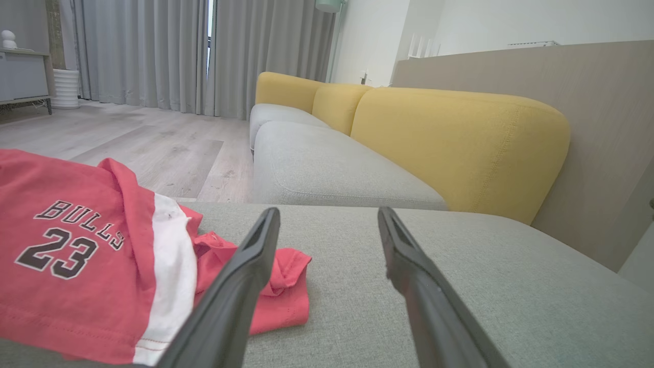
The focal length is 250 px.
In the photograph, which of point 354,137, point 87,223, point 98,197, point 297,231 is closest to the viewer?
point 87,223

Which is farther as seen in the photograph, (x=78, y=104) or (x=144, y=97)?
(x=144, y=97)

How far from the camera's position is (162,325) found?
0.565ft

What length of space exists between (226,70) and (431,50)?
2.48m

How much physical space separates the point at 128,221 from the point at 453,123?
920 millimetres

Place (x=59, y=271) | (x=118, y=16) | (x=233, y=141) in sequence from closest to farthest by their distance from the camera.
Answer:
1. (x=59, y=271)
2. (x=233, y=141)
3. (x=118, y=16)

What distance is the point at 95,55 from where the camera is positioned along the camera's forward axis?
2.66 m

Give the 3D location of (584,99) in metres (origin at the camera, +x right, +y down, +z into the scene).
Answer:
(0.804, -0.301, 0.740)

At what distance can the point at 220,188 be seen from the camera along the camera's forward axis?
1293 mm

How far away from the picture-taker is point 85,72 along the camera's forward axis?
2693mm

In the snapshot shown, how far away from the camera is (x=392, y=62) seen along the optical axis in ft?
5.96

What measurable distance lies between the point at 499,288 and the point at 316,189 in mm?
429

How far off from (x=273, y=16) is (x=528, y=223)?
344.0cm

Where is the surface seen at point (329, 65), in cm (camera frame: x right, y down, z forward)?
(2.6, -176.8, 335.7)

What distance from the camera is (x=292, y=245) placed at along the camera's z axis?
12.39 inches

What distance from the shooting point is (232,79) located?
316.9 centimetres

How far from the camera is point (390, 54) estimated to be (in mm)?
1852

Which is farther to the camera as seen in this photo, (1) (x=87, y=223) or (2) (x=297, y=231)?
(2) (x=297, y=231)

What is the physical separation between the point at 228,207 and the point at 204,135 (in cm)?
216.5

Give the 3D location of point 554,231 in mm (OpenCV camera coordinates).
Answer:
(746, 116, 798)

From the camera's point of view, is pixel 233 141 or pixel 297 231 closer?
pixel 297 231

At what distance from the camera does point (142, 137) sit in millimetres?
1870

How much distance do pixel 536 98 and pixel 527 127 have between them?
1.074 ft
